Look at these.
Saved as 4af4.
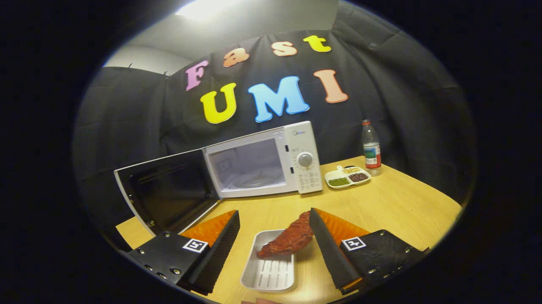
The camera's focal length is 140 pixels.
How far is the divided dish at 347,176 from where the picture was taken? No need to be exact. 401 mm.
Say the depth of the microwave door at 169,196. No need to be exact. 266 mm.
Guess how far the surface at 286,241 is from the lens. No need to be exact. 159 mm.
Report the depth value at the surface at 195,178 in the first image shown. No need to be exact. 388 mm.
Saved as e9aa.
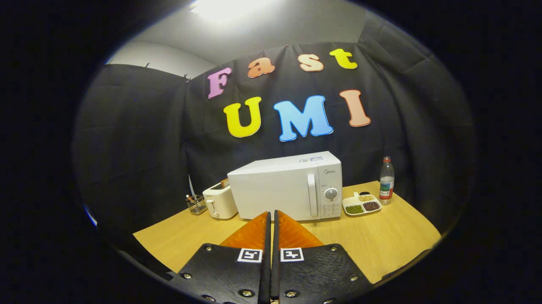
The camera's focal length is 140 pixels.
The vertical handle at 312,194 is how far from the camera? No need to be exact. 386 mm.
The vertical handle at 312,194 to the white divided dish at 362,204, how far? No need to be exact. 229 mm.
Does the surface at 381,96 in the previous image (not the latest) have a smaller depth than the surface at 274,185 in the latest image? Nope.
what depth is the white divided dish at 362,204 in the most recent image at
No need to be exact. 415 mm.
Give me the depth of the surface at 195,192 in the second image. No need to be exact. 1015 mm.
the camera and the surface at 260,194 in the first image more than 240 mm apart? Yep.
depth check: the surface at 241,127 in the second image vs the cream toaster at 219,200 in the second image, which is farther The surface at 241,127 in the second image.
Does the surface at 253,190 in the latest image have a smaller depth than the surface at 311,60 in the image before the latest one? Yep.
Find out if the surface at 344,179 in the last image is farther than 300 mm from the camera Yep.
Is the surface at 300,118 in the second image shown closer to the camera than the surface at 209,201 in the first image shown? Nope.
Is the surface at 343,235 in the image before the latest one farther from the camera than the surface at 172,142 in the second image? Nope.
